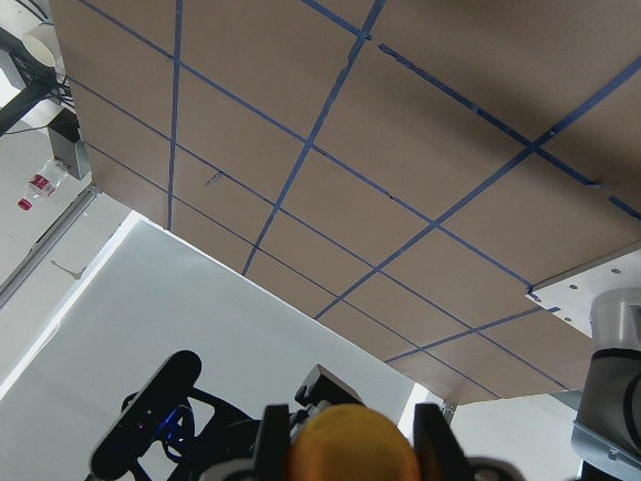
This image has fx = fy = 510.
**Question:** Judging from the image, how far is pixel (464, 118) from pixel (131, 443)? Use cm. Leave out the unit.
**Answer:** 51.0

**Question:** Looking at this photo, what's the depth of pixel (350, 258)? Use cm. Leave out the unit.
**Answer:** 106.8

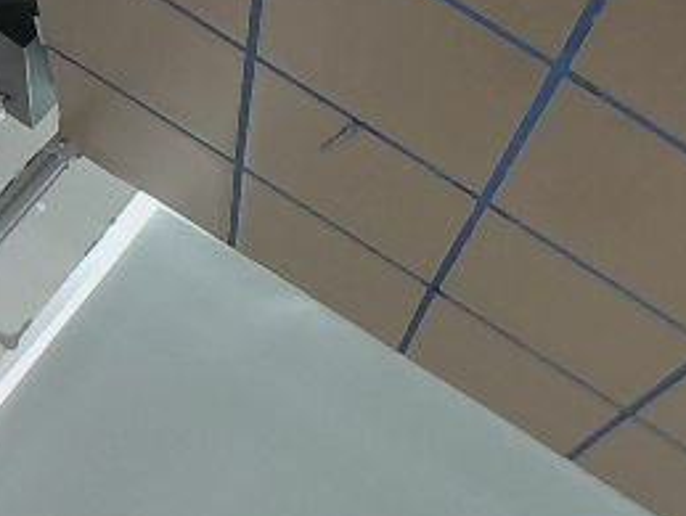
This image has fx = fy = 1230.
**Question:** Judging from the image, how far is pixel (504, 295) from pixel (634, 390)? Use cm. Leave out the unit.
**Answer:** 16.4

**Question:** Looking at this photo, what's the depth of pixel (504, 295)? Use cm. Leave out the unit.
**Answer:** 120.3

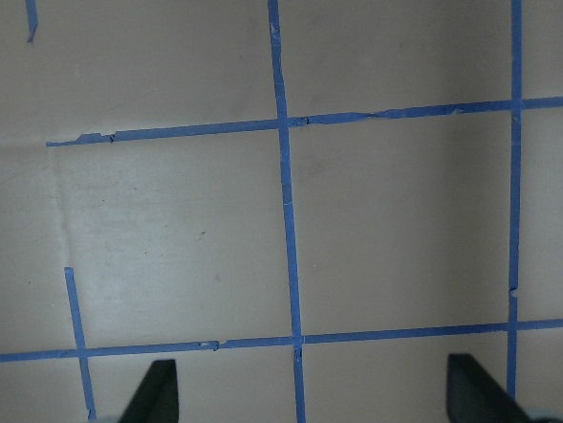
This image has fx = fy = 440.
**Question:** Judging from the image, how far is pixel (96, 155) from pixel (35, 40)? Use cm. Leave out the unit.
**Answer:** 12.9

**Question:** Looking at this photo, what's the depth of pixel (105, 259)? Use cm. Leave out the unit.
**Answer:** 48.9

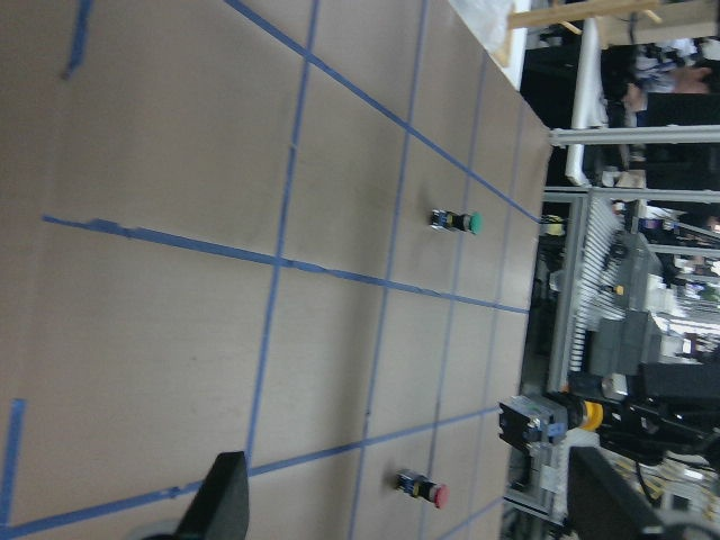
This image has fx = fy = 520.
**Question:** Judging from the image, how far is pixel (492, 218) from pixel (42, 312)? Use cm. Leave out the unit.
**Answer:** 89.2

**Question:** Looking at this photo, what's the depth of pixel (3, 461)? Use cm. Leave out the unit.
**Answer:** 38.3

